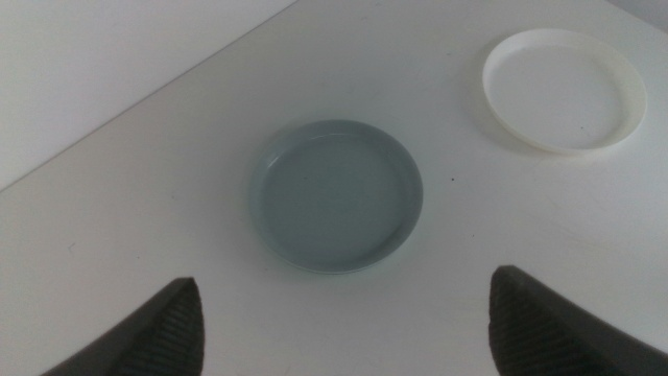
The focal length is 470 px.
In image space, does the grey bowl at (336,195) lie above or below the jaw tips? above
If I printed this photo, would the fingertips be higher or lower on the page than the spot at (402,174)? lower
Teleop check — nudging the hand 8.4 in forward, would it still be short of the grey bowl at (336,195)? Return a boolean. true
